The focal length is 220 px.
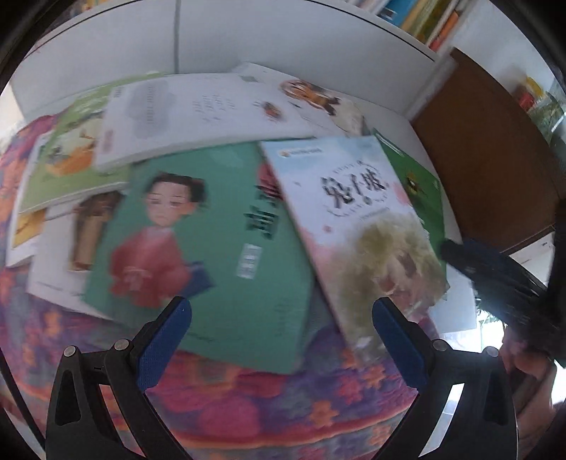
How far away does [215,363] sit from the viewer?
0.449ft

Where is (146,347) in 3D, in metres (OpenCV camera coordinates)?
(-0.050, 0.042, 0.063)

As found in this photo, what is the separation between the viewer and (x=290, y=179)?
0.195 meters

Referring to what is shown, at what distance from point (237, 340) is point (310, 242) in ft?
0.321

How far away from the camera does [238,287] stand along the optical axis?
15.4 cm

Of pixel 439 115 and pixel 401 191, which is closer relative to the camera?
pixel 401 191

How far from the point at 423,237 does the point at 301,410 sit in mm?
235

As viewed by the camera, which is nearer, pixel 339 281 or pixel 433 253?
pixel 339 281

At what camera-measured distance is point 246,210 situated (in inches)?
6.93

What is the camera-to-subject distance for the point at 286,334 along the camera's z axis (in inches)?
6.09

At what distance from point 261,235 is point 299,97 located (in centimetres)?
24.0

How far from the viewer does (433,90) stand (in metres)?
0.312

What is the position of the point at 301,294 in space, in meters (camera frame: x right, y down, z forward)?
(0.017, 0.046, 0.169)

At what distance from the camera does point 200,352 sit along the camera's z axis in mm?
131

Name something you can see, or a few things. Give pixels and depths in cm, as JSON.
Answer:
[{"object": "teal paperback book", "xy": [212, 248], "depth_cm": 15.7}]

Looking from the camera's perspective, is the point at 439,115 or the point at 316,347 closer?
the point at 316,347

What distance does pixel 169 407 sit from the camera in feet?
0.366

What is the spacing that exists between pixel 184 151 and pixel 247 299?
139 millimetres
